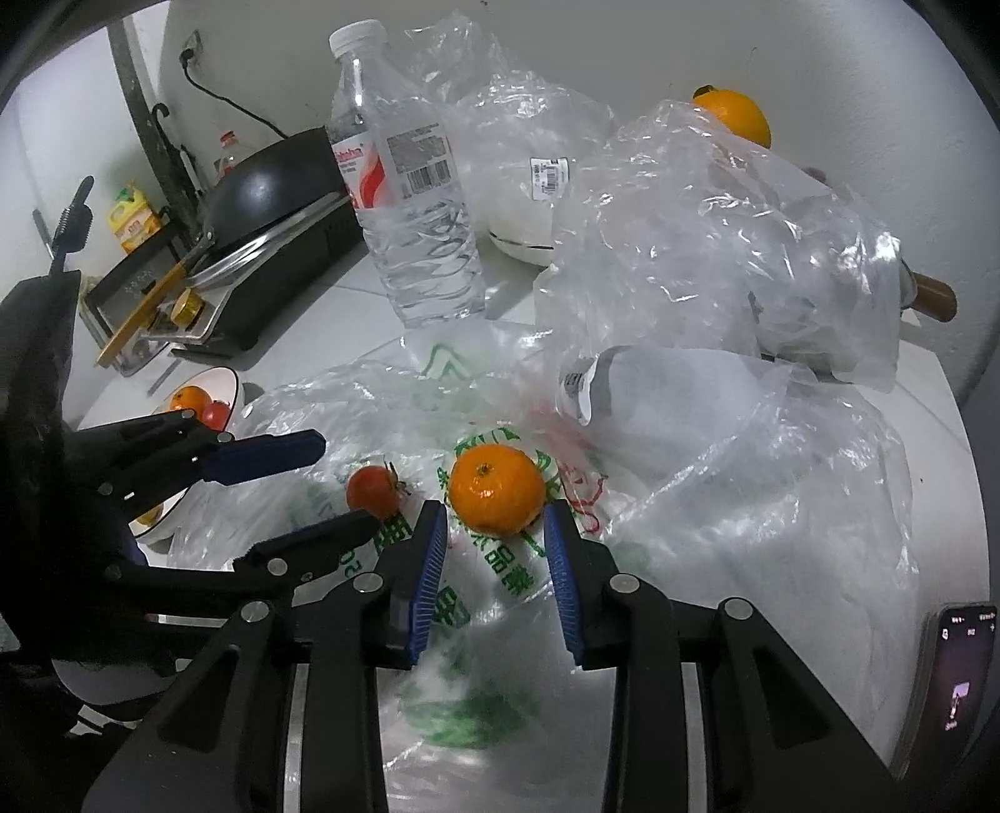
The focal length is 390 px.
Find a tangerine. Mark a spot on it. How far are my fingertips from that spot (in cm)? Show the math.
Where the fingertips would meet: at (497, 514), depth ≈ 12.9 cm
Tangerine: at (497, 481), depth ≈ 14.8 cm
Forward = object depth - fingertip depth = 14.8 - 12.9 = 1.9 cm
Right of the fingertips ≈ 0.0 cm
Down from the fingertips ≈ -0.8 cm
Distance = √(forward² + right² + down²) = √(1.9² + 0.0² + (-0.8)²) = 2.1 cm
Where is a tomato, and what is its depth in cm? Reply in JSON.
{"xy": [373, 491], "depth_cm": 17.2}
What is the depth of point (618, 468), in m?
0.141
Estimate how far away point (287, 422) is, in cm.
18.9
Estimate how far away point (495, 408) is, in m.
0.168
